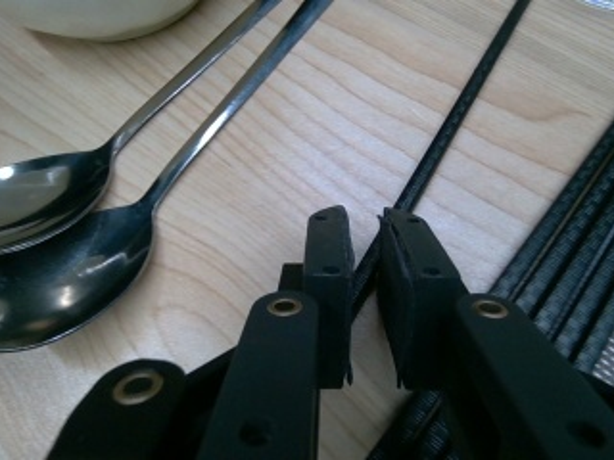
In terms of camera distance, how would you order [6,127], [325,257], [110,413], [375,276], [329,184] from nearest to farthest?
[110,413], [325,257], [375,276], [329,184], [6,127]

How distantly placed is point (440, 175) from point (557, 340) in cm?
5.4

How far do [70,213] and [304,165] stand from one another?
67 mm

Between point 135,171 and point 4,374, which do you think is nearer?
point 4,374

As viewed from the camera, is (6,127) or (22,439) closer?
(22,439)

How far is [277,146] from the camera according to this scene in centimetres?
13.2

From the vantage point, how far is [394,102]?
0.444 ft

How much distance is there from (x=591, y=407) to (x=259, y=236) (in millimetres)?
88

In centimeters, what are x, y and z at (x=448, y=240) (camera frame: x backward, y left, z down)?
(-11.4, -3.9, 0.3)

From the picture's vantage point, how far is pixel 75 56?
0.157m

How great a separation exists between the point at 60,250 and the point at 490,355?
109 mm

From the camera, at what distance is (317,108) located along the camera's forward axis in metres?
0.137

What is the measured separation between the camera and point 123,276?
11.0 centimetres

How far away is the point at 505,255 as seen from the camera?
110 millimetres

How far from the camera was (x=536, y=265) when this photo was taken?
0.107m

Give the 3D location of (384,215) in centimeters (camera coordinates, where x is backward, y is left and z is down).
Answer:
(-10.4, -2.0, -0.4)

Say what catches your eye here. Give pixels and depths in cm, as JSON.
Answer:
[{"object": "single black chopstick", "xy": [459, 106], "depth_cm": 13.2}]

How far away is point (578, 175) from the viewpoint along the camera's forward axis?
115 mm
